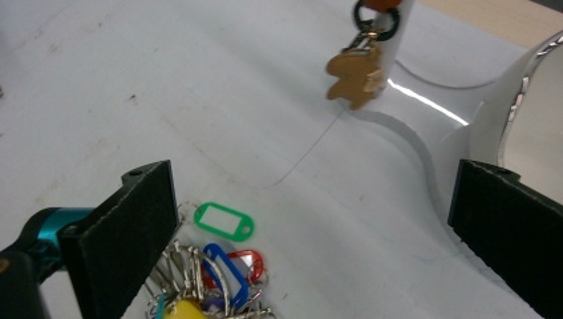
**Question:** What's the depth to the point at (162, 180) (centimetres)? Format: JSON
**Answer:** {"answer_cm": 8.8}

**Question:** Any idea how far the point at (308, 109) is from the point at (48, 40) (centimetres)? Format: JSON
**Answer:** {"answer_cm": 30.4}

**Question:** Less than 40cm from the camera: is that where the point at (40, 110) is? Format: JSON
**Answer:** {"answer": true}

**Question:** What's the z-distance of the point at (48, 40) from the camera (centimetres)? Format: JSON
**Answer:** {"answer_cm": 31.8}

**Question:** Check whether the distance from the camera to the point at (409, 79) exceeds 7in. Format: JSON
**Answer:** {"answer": true}

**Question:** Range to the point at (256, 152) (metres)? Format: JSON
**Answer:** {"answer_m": 0.239}

